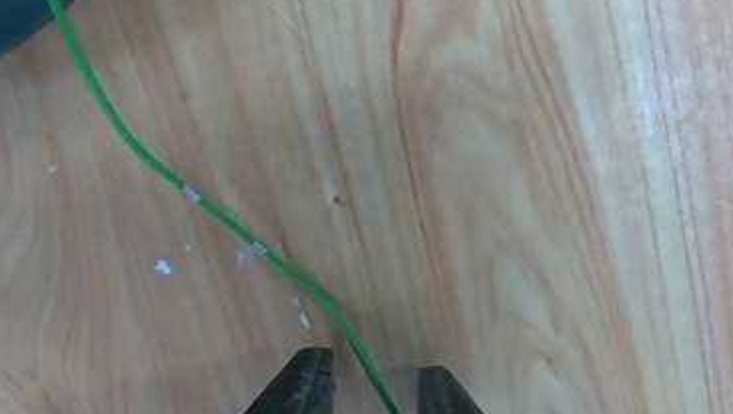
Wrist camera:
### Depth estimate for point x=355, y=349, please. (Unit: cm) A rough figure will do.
15

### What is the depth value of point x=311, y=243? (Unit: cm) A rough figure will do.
15

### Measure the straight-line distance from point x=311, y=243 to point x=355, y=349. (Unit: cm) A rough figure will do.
2

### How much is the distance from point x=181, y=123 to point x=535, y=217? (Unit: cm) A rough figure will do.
6

